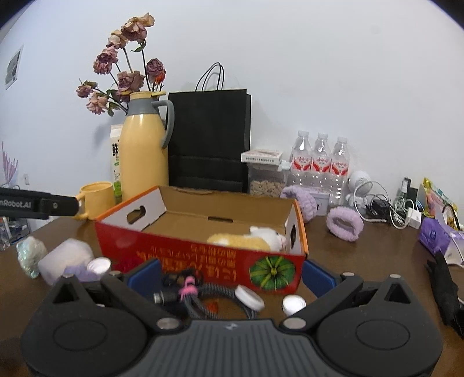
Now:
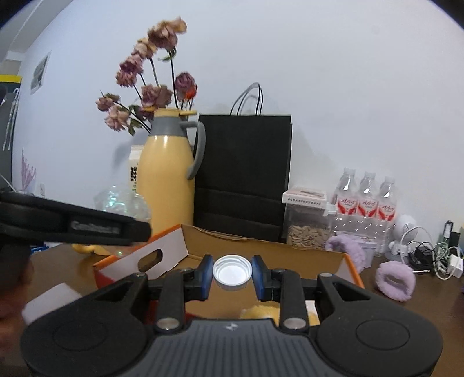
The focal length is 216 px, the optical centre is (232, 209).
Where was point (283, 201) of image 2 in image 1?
[242, 160]
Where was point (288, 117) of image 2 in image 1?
[244, 90]
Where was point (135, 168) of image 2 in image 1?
[116, 144]
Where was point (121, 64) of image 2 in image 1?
[98, 56]
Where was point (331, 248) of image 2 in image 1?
[285, 197]
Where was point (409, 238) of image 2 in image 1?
[363, 191]
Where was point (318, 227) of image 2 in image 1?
[276, 182]
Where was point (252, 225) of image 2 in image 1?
[219, 183]
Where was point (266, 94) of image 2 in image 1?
[227, 71]
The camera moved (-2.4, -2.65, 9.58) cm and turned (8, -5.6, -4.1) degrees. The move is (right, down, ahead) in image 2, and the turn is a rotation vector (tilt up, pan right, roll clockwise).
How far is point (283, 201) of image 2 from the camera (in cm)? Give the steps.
In image 1: (242, 160)
Lens distortion: small
Corrected for the turn = (242, 160) rotated by (-8, 5.6, 4.1) degrees = (265, 192)
Shift in x = 265 - 283 = -18 px
Pixels from centre = 265 - 232 = 33 px
Depth = (focal length · move right - pixels from centre · move ahead) / shift = (216 · (-2.4) - 33 · 9.58) / (-18) = (-518.4 - 316.14) / (-18) = -834.54 / (-18) = 46.4 cm
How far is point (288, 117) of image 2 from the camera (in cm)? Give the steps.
In image 1: (244, 90)
Lens distortion: too large to triangulate
Depth ≈ 45.0 cm
